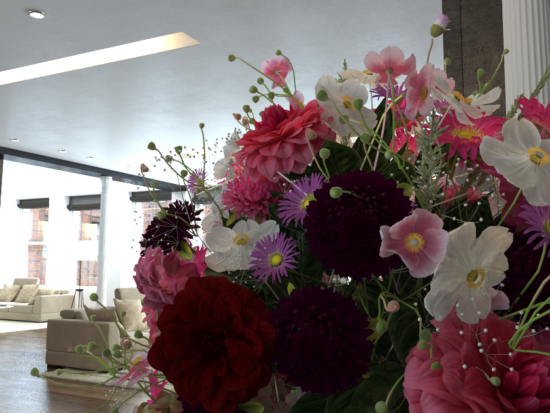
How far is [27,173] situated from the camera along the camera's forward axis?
11064 millimetres

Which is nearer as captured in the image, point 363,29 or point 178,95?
point 363,29

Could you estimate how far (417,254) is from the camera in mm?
352

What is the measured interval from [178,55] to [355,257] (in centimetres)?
469

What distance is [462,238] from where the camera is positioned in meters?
0.36

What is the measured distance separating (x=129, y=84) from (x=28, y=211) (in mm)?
11258

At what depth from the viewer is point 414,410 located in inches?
14.5

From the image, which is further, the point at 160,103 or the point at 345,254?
the point at 160,103

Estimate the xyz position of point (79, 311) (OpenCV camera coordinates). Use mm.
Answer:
(-2435, 1310, 7185)

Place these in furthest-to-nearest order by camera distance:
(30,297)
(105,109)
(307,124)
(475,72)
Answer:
(30,297)
(105,109)
(475,72)
(307,124)

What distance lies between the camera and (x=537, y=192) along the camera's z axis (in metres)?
0.37

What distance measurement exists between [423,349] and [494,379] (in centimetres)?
5

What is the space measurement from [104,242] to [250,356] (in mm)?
10668

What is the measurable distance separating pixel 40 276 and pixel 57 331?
8655mm

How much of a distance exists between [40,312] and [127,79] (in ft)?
28.2

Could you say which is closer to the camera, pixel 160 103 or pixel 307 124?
pixel 307 124

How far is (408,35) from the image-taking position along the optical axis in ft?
14.4

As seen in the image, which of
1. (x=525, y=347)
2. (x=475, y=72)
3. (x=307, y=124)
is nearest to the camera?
(x=525, y=347)

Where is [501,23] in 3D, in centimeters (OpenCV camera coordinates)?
(128, -103, 329)

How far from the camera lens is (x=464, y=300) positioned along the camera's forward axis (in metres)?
0.37

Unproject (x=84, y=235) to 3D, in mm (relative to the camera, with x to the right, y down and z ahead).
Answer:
(-4800, 739, 14473)

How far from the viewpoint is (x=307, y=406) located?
46 centimetres

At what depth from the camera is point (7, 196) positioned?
14823 mm
